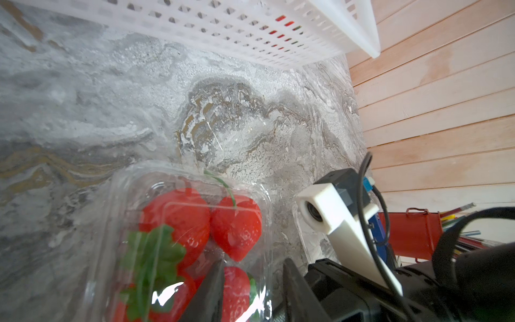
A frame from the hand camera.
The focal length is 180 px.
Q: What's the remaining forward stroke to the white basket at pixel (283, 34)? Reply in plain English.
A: Roughly 4.1 inches.
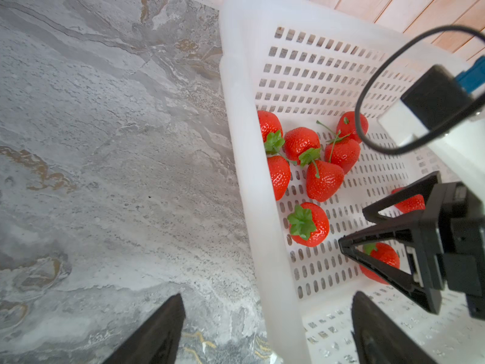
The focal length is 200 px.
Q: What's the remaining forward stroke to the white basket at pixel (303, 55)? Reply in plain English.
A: Roughly 5.6 inches.
